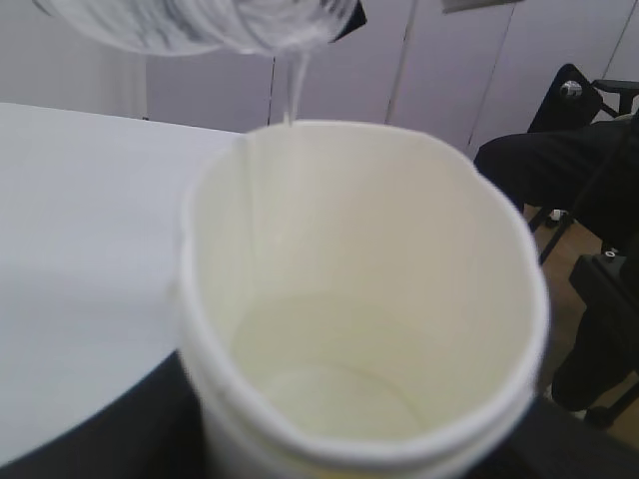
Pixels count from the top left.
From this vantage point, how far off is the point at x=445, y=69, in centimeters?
167.9 centimeters.
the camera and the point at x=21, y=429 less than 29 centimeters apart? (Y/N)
Y.
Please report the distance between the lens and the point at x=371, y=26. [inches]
60.1 inches.
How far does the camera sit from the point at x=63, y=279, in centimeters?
30.0 centimeters.
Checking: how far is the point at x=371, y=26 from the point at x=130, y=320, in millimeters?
1438 millimeters.
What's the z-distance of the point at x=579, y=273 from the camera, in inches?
13.2 inches.
